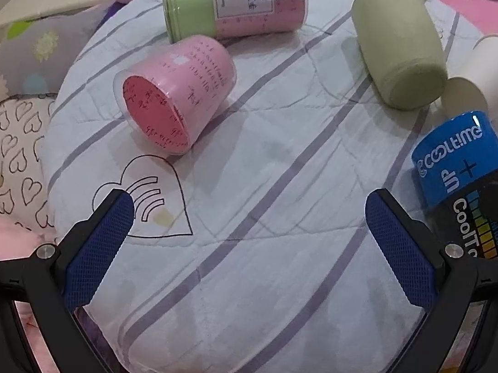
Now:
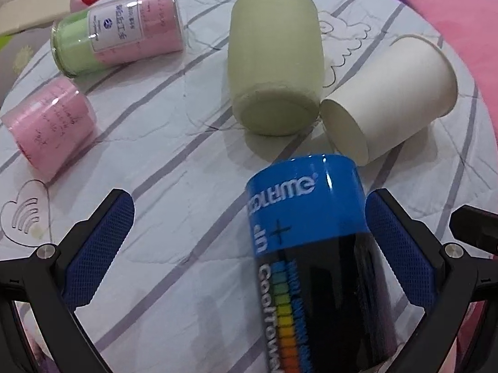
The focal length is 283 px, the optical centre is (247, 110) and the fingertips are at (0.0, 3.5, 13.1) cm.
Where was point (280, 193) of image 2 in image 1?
[461, 140]
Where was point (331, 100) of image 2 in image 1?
[459, 77]
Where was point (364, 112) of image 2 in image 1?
[486, 88]
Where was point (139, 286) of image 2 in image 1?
[323, 256]
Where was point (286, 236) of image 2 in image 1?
[474, 170]
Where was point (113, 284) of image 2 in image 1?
[292, 262]
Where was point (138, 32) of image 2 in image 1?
[269, 5]
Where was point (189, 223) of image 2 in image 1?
[360, 186]
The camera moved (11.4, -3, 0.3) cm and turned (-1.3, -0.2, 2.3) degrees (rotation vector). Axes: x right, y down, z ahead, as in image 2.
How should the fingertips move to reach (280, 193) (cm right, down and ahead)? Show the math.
Match in image 1: (461, 140)
Lens distortion: too large to triangulate
Depth ≈ 12.2 cm
Right of the camera = (x - centre x) × depth / focal length = (280 - 247) × 12.2 / 283 = 1.4 cm
Down from the camera = (y - centre y) × depth / focal length = (193 - 110) × 12.2 / 283 = 3.6 cm
Offset = (right, down, depth) - fingertips = (1.4, 3.6, 12.2) - (0.0, 3.5, 13.1) = (1.4, 0.1, -0.9) cm
Is that point where the fingertips would close? yes
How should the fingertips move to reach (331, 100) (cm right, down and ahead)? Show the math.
Match in image 1: (459, 77)
Lens distortion: too large to triangulate
Depth ≈ 17.1 cm
Right of the camera = (x - centre x) × depth / focal length = (331 - 247) × 17.1 / 283 = 5.1 cm
Down from the camera = (y - centre y) × depth / focal length = (100 - 110) × 17.1 / 283 = -0.6 cm
Offset = (right, down, depth) - fingertips = (5.1, -0.6, 17.1) - (0.0, 3.5, 13.1) = (5.1, -4.1, 4.0) cm
Is that point where the fingertips would close? no
